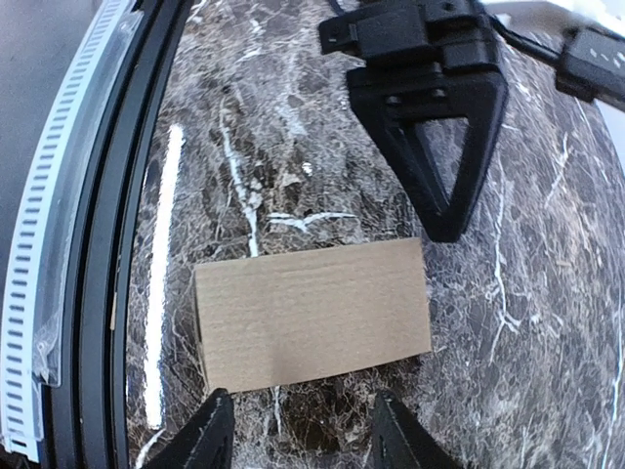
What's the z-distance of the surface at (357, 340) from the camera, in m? ~0.144m.
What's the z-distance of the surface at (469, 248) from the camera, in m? ~0.289m.
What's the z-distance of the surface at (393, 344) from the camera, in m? ~0.147m.
